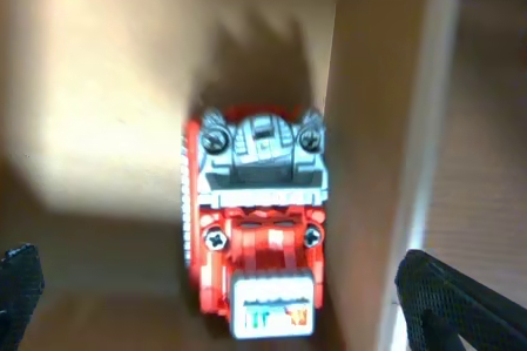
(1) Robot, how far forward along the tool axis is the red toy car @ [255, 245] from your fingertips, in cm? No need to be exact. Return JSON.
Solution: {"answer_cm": 5}
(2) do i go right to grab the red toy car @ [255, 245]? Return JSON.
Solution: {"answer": true}
